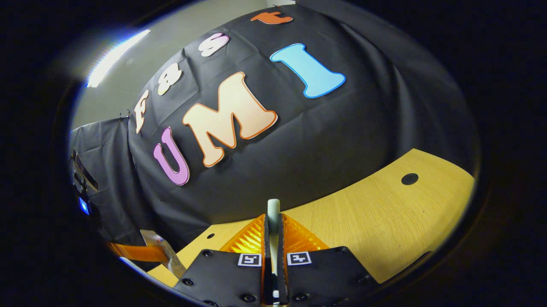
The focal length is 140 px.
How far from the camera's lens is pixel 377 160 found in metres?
0.384

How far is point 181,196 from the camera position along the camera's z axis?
0.674 metres

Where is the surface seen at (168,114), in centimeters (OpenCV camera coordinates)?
(-62.7, -29.3, 60.1)

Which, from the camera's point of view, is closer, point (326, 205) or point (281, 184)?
point (326, 205)

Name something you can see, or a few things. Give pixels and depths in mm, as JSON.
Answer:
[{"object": "toothbrush", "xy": [273, 211], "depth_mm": 127}]

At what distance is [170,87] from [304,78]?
2.703 feet

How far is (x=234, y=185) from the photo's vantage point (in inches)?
22.28

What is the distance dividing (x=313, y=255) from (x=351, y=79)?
0.545m

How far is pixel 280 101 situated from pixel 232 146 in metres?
0.275

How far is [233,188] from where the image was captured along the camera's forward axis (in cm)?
56.9

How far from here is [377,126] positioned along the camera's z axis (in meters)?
0.364

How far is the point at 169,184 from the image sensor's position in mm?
682

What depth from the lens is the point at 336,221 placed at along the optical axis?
0.917ft

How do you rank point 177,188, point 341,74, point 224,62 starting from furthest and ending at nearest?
point 177,188, point 224,62, point 341,74

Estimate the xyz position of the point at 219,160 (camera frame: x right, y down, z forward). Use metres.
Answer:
(-0.235, 0.018, 0.565)

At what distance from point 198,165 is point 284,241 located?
642mm

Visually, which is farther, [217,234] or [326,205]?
[217,234]

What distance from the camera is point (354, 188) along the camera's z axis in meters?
0.372
